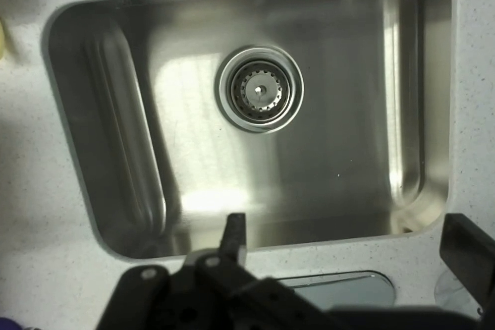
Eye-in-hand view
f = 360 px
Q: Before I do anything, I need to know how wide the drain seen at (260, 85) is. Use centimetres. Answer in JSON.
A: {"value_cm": 11.9}
